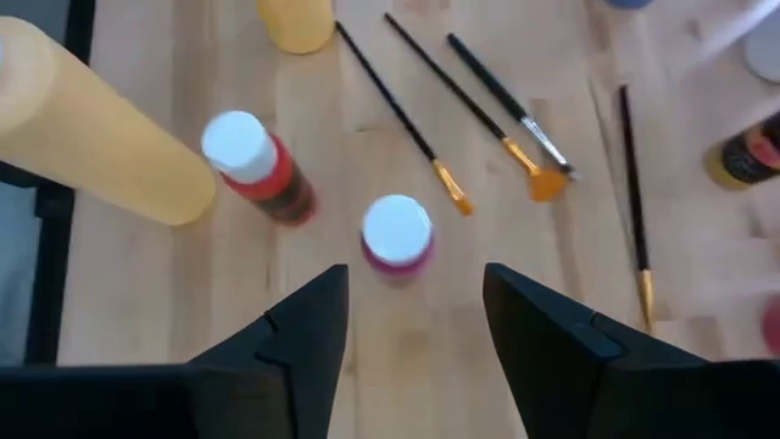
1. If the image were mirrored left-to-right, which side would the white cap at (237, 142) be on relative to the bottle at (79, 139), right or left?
Left
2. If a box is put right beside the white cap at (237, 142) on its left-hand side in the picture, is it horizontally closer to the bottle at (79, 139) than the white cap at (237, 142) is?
Yes
